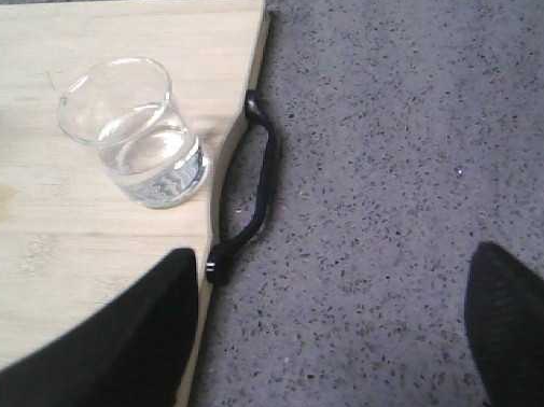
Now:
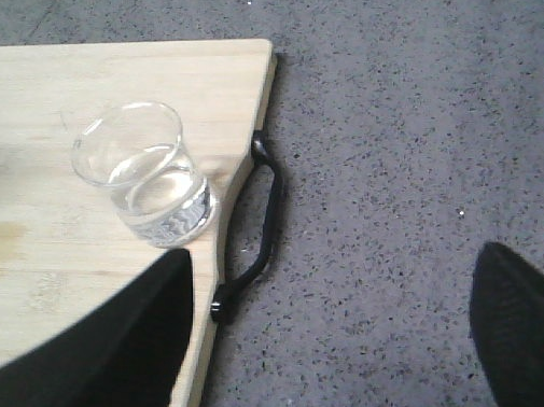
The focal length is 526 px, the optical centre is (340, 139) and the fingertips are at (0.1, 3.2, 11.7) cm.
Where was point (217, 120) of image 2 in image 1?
[208, 79]
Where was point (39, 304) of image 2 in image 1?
[31, 266]
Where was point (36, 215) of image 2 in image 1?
[25, 177]
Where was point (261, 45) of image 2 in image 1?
[253, 2]
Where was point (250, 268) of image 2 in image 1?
[245, 229]
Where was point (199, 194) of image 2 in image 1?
[192, 154]
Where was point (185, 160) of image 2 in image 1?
[175, 119]
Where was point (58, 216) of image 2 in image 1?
[48, 178]
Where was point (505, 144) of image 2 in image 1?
[505, 102]
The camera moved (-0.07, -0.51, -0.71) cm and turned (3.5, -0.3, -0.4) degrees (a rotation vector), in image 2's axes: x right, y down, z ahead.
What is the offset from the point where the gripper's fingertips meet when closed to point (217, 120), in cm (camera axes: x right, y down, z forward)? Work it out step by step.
In image 1: (208, 79)
Lens distortion: small
Without the rotation = (208, 79) rotated by (-3.5, 0.3, 0.4) degrees = (212, 111)
Shift in y = 111 - 120 = -9 px, too small to triangulate
Depth by eye ~ 31.9 cm
Right of the camera = (x - centre x) * depth / focal length = (217 - 340) * 31.9 / 526 = -7.5 cm
Down from the camera = (y - centre y) * depth / focal length = (120 - 139) * 31.9 / 526 = -1.2 cm
Offset = (right, down, depth) - fingertips = (-7.5, -1.2, 31.9) - (0.1, 3.2, 11.7) = (-7.6, -4.4, 20.2) cm
Between the fingers? no
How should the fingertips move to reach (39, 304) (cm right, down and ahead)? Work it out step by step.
In image 1: (31, 266)
Lens distortion: small
Without the rotation = (31, 266) rotated by (-3.5, 0.3, 0.4) degrees = (29, 298)
Shift in x = 29 - 39 = -10 px
Pixels from centre = 29 - 340 = -311 px
Depth = (focal length * move right - pixels from centre * move ahead) / shift = (526 * (-0.07) - (-311) * (-0.71)) / (-10) = (-36.82 - 220.81) / (-10) = -257.63 / (-10) = 25.8 cm
Right of the camera ~ -14.6 cm
Down from the camera ~ 8.0 cm
Offset = (right, down, depth) - fingertips = (-14.6, 8.0, 25.8) - (0.1, 3.2, 11.7) = (-14.7, 4.8, 14.1) cm
Between the fingers? no
